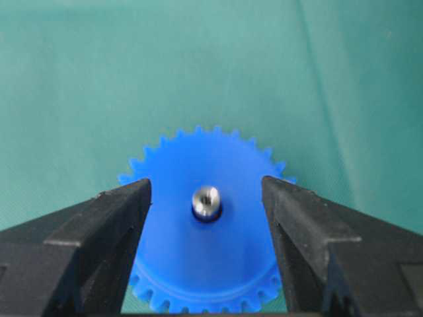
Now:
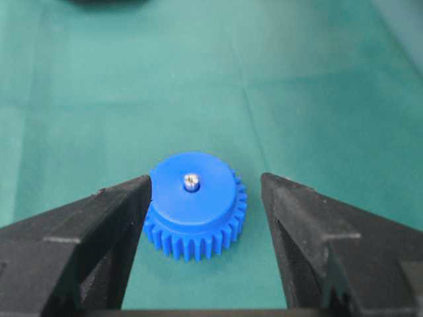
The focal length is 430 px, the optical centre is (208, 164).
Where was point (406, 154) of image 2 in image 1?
out of view
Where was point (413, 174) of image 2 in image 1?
out of view
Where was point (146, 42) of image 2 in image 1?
out of view
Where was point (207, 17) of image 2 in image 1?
out of view
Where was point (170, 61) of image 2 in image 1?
out of view
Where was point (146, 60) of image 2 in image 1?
out of view
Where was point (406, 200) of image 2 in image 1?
out of view
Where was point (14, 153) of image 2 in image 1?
out of view
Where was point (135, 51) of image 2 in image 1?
out of view
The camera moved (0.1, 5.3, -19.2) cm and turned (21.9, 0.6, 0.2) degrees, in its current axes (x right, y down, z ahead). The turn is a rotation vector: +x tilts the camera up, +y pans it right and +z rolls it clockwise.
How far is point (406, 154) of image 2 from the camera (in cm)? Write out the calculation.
Match in image 1: out of view, so can't triangulate
Estimated depth ≈ 38.9 cm
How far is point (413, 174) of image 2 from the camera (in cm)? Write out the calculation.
Match in image 1: out of view, so can't triangulate
Estimated depth ≈ 37.4 cm
